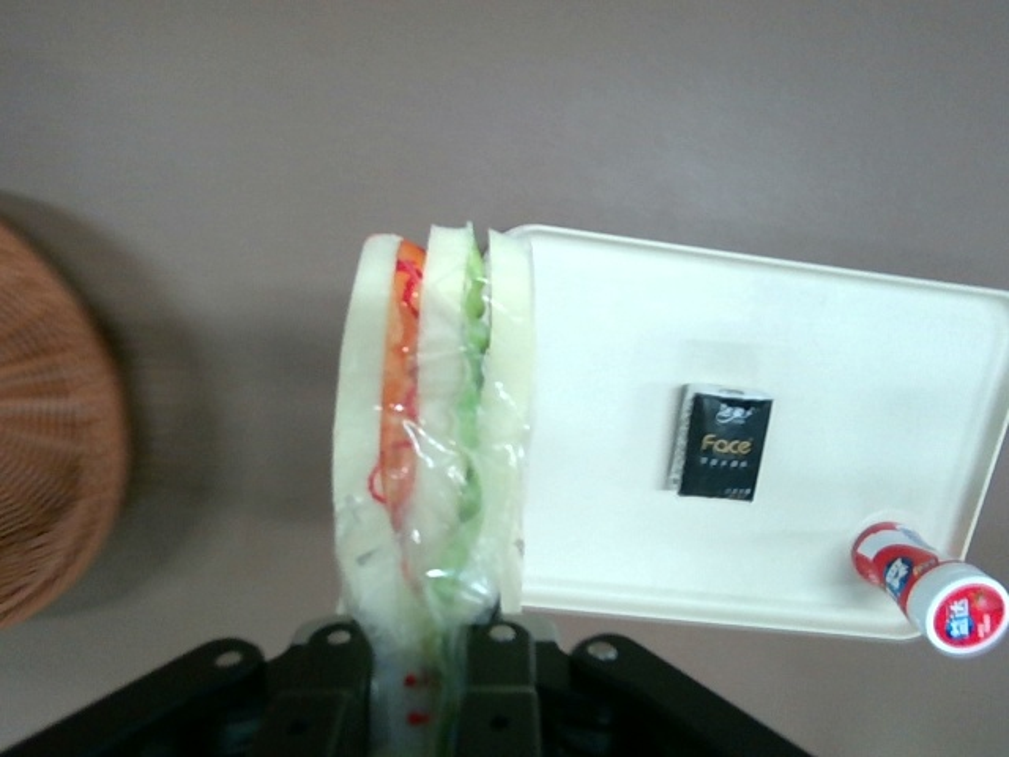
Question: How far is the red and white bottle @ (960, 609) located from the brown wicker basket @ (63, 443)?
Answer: About 57.6 cm apart.

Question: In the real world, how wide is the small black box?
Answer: 5.4 cm

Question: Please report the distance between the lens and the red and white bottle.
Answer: It's roughly 36.7 cm from the lens.

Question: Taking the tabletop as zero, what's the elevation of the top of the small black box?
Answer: It reaches 3.6 cm.

